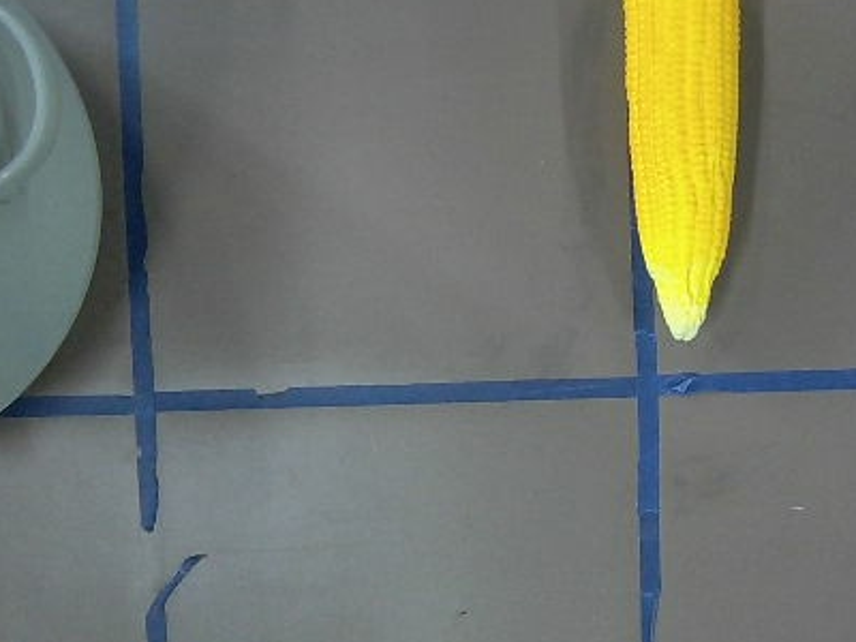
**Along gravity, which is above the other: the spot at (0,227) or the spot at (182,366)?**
The spot at (0,227)

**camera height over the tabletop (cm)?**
Approx. 47.7 cm

